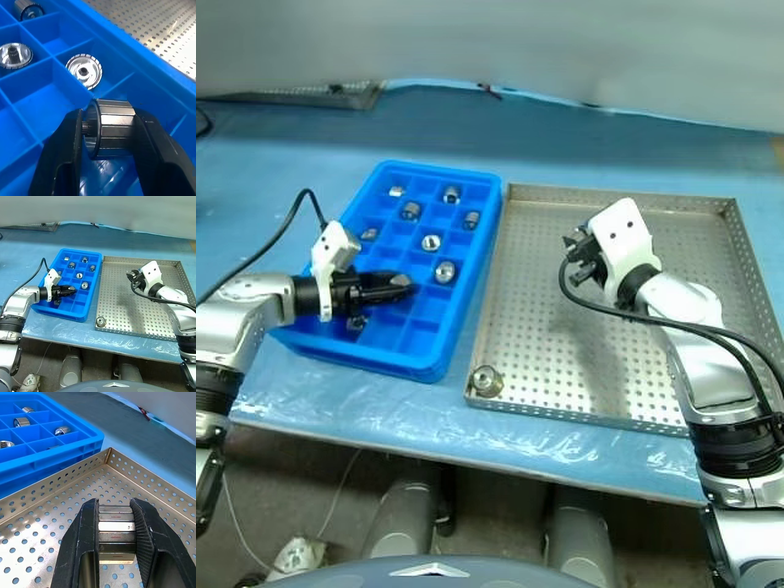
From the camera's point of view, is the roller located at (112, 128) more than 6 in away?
no
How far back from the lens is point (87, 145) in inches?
3.5
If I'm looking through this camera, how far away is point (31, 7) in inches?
7.2
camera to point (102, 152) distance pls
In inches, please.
3.2
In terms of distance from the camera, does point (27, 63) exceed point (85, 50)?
no
